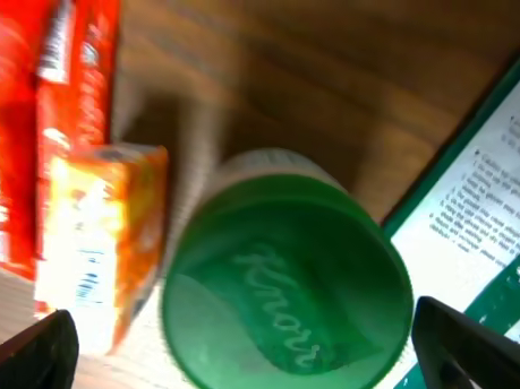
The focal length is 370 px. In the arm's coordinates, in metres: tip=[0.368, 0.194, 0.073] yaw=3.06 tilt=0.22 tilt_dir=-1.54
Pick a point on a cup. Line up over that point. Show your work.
Cup: pixel (286, 296)
Going straight down, the gripper lands at: (234, 335)
Error right in the image ≈ 0.012 m
Error up in the image ≈ 0.012 m
Image right, in the arm's axes = (cos(yaw), sin(yaw)) = (cos(3.06), sin(3.06)) = (-0.997, 0.082)
Image up, in the arm's axes = (-sin(yaw), cos(yaw)) = (-0.082, -0.997)
Move = error right · image right + error up · image up = 0.012 · (-0.997, 0.082) + 0.012 · (-0.082, -0.997) = (-0.013, -0.011) m
New position = tip + move = (0.368, 0.194) + (-0.013, -0.011) = (0.355, 0.183) m
Distance to move = √((-0.013)² + (-0.011)²) = 0.017 m
Lined up to begin with (within 0.02 m)? 0.017 < 0.02, so yes
